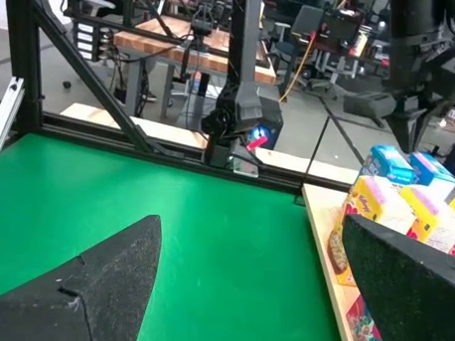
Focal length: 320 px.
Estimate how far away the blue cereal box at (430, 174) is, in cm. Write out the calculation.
True span: about 7.5 cm
Edges: (409, 158), (451, 191)
Span in the image = sqrt((451 - 409)^2 + (191 - 158)^2) = 53 px
Distance = focal length * true span / span in the image = 320 * 7.5 / 53 = 45.3 cm
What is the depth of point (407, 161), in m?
0.511
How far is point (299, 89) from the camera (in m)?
4.005
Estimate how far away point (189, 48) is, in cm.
151.0
